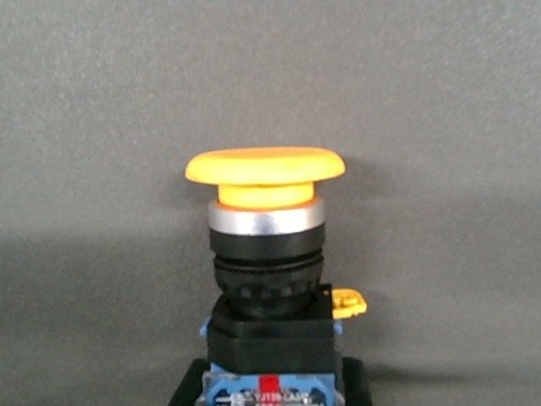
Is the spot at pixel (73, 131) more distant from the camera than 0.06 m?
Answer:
Yes.
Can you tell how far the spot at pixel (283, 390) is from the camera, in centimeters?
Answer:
13 cm.
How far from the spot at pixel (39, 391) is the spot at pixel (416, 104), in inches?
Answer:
6 in.
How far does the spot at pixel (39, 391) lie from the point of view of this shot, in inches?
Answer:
7 in.
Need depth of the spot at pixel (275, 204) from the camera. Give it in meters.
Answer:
0.13 m.
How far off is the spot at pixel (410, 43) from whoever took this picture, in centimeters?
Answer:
14 cm.
